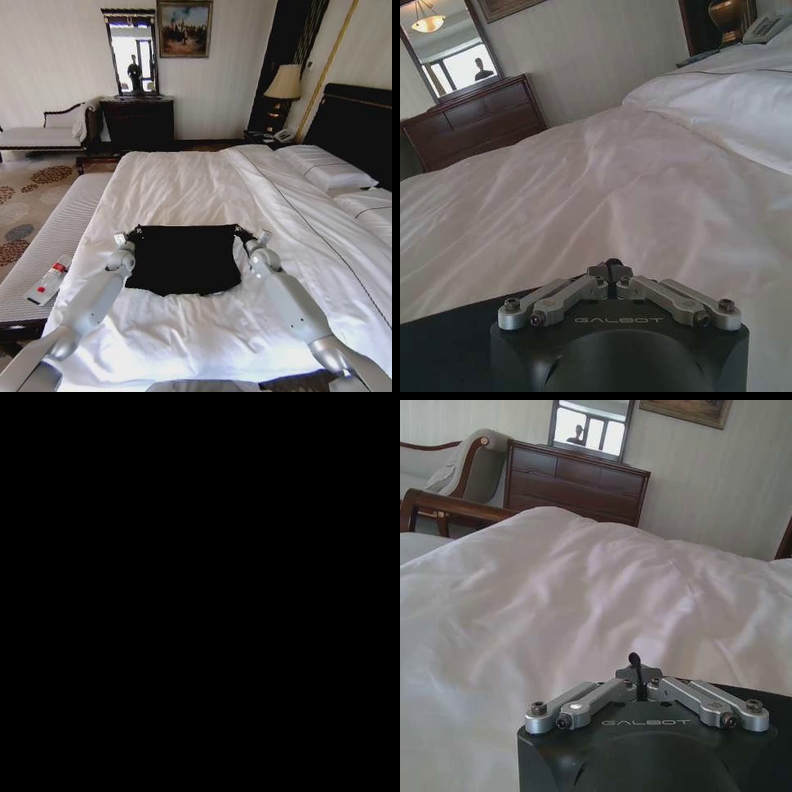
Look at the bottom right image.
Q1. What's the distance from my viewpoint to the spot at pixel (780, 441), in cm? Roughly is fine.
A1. 290 centimetres

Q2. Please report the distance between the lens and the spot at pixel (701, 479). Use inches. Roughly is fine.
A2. 120 inches

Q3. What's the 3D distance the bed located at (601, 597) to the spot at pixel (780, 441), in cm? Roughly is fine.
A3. 326 centimetres

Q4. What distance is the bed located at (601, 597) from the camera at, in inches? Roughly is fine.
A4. 21 inches

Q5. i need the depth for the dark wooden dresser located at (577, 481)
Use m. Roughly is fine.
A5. 2.65 metres

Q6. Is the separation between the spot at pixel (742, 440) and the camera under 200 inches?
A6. yes

